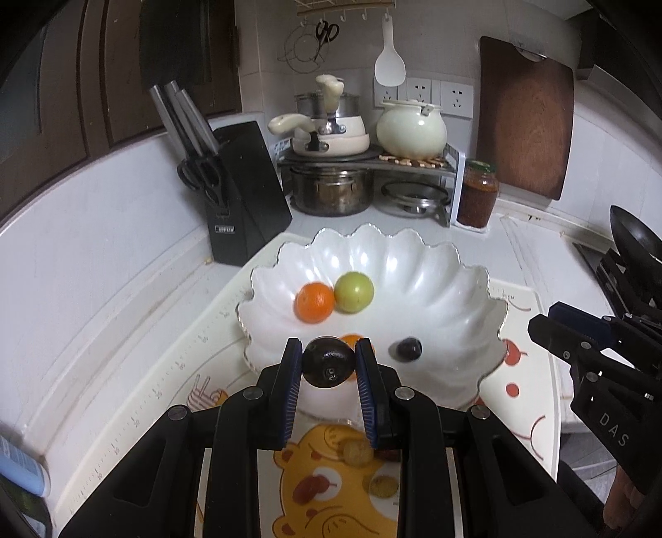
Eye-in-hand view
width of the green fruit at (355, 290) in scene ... 4.9 cm.
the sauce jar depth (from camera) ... 44.8 cm.
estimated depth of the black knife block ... 40.7 cm.
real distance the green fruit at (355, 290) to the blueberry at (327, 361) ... 18.0 cm.
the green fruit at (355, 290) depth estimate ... 29.2 cm.
